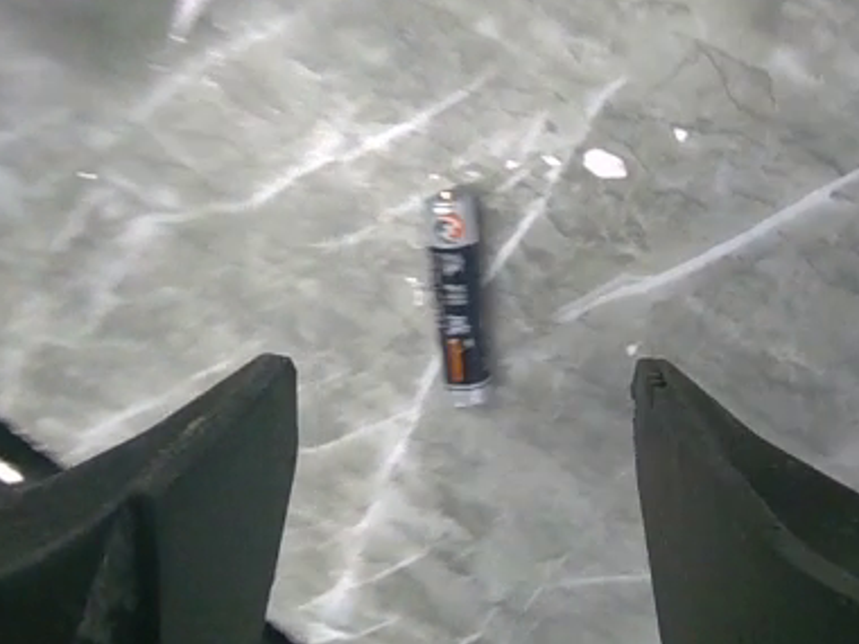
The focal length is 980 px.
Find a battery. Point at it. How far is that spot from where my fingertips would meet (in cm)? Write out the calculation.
Where the fingertips would meet: at (459, 374), depth ≈ 14.9 cm
Battery: at (455, 249), depth ≈ 19.9 cm
Forward = object depth - fingertip depth = 19.9 - 14.9 = 5.0 cm
Right of the fingertips ≈ -0.3 cm
Down from the fingertips ≈ -1.9 cm
Straight-line distance = sqrt(forward^2 + right^2 + down^2) = sqrt(5.0^2 + (-0.3)^2 + (-1.9)^2) = 5.4 cm
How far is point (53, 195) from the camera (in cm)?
21.2
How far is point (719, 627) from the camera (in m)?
0.09
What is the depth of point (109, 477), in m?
0.10
